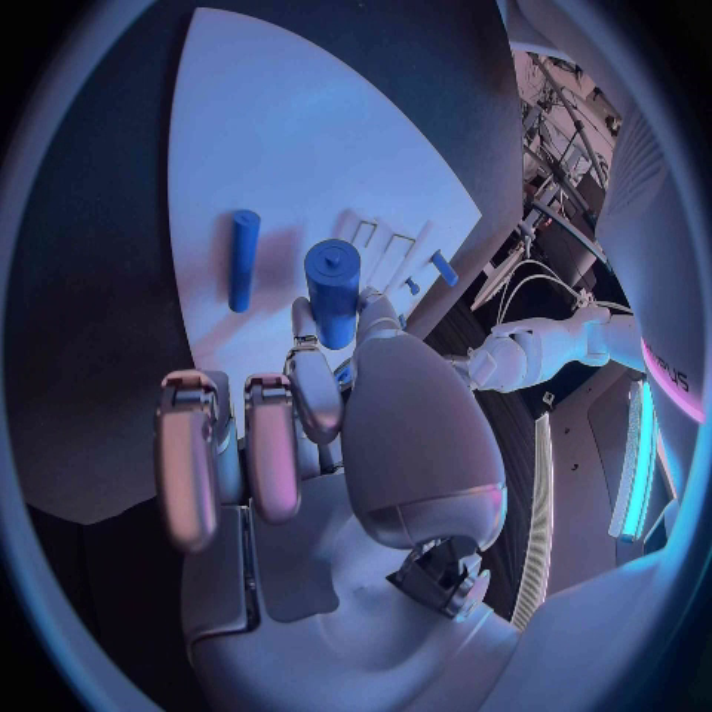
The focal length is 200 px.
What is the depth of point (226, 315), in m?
0.124
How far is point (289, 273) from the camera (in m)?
0.138
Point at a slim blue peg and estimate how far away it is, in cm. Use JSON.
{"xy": [244, 260], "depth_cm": 9.2}
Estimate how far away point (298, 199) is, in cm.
10.0
